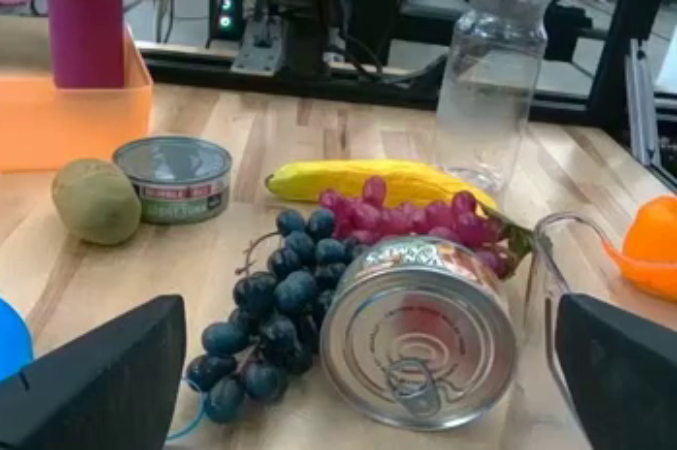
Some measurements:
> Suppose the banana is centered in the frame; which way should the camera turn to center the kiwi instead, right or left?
Left.
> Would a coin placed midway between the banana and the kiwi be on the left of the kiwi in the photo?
No.
